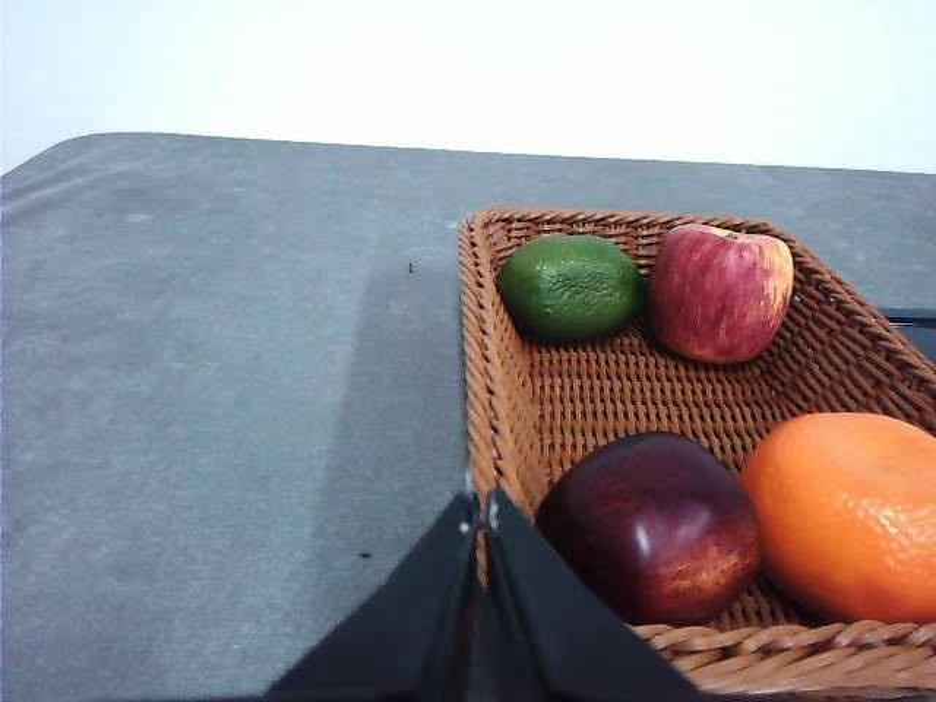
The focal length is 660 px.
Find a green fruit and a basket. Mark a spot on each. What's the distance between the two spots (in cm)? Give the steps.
Green fruit: pixel (566, 285), depth ≈ 34.0 cm
Basket: pixel (547, 402), depth ≈ 32.6 cm
Difference across the image ≈ 6.0 cm
Depth difference = 34.0 - 32.6 = 1.4 cm
Total distance = √(difference across the image² + depth difference²) = √(6.0² + 1.4²) = 6.2 cm
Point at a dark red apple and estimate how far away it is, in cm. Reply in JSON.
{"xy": [648, 518], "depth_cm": 19.2}
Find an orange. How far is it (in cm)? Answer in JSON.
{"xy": [840, 486], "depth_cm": 20.8}
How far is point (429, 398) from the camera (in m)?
0.340
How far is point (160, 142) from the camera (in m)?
0.669
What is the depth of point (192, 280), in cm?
43.0
